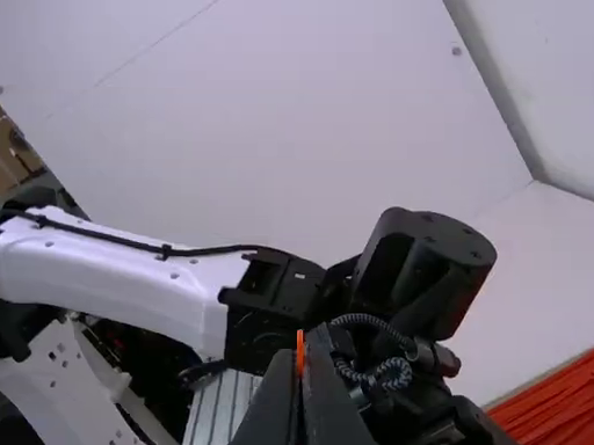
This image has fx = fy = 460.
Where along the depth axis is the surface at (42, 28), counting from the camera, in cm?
76.9 centimeters
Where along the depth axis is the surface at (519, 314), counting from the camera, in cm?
62.2 centimeters
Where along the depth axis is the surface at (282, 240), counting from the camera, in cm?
90.1 centimeters
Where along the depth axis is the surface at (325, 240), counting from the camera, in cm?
90.4 centimeters
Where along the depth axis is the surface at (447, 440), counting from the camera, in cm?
21.7 centimeters
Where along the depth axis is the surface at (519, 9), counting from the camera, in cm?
65.8 centimeters
